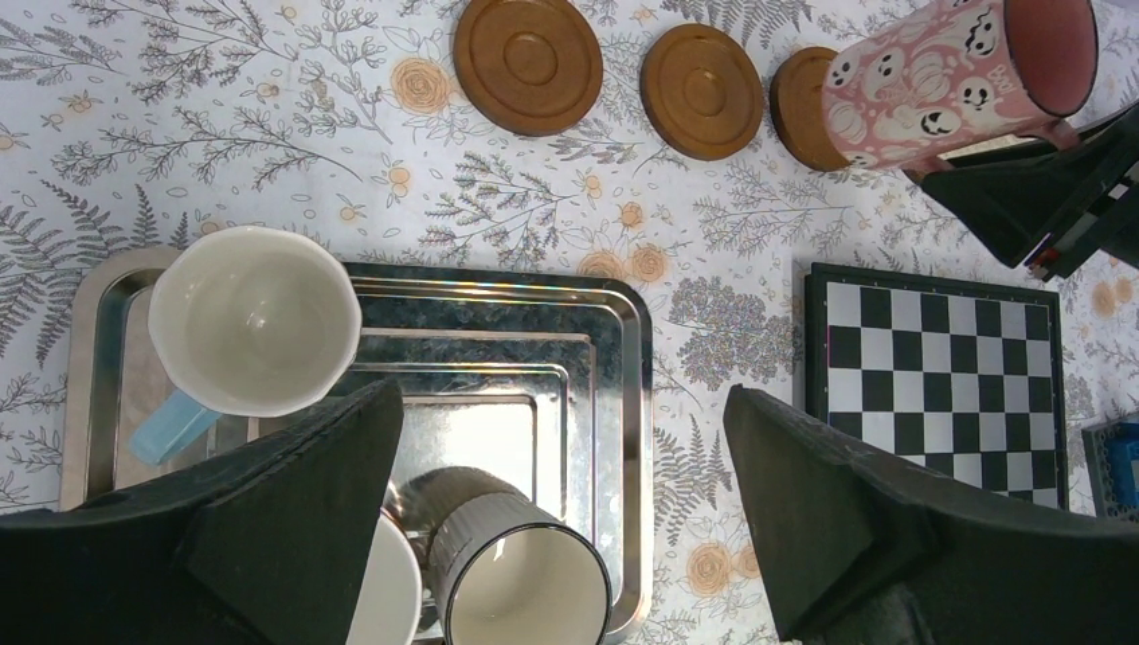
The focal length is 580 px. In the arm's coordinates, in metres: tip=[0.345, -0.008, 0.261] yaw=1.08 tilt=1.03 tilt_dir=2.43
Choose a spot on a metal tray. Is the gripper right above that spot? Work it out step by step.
Metal tray: pixel (516, 352)
Going straight down, the gripper lands at: (437, 399)
Gap right in the picture ≈ 0.053 m
Gap up in the picture ≈ 0.033 m
Picture right, in the arm's axes = (cos(yaw), sin(yaw)) = (cos(1.08), sin(1.08)) = (0.471, 0.882)
Picture up, in the arm's axes = (-sin(yaw), cos(yaw)) = (-0.882, 0.471)
Move = gap right · picture right + gap up · picture up = 0.053 · (0.471, 0.882) + 0.033 · (-0.882, 0.471) = (-0.004, 0.062) m
Goal = tip + move = (0.345, -0.008) + (-0.004, 0.062) = (0.341, 0.054) m
Distance to move = √((-0.004)² + 0.062²) = 0.062 m
Lined up (within 0.02 m)? 0.062 ≥ 0.02, so no
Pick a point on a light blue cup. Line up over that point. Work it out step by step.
Light blue cup: pixel (254, 305)
Going straight down, the gripper lands at: (437, 399)
Gap right in the picture ≈ -0.108 m
Gap up in the picture ≈ 0.053 m
Picture right, in the arm's axes = (cos(yaw), sin(yaw)) = (cos(1.08), sin(1.08)) = (0.471, 0.882)
Picture up, in the arm's axes = (-sin(yaw), cos(yaw)) = (-0.882, 0.471)
Move = gap right · picture right + gap up · picture up = -0.108 · (0.471, 0.882) + 0.053 · (-0.882, 0.471) = (-0.098, -0.070) m
Goal = tip + move = (0.345, -0.008) + (-0.098, -0.070) = (0.247, -0.078) m
Distance to move = √((-0.098)² + (-0.070)²) = 0.120 m
Lined up before the move (within 0.02 m)? 0.120 ≥ 0.02, so no
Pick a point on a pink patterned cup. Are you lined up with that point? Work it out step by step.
Pink patterned cup: pixel (974, 73)
Going straight down, the gripper lands at: (437, 399)
Gap right in the picture ≈ 0.245 m
Gap up in the picture ≈ 0.169 m
Picture right, in the arm's axes = (cos(yaw), sin(yaw)) = (cos(1.08), sin(1.08)) = (0.471, 0.882)
Picture up, in the arm's axes = (-sin(yaw), cos(yaw)) = (-0.882, 0.471)
Move = gap right · picture right + gap up · picture up = 0.245 · (0.471, 0.882) + 0.169 · (-0.882, 0.471) = (-0.034, 0.296) m
Goal = tip + move = (0.345, -0.008) + (-0.034, 0.296) = (0.311, 0.288) m
Distance to move = √((-0.034)² + 0.296²) = 0.298 m
Lined up (within 0.02 m)? 0.298 ≥ 0.02, so no
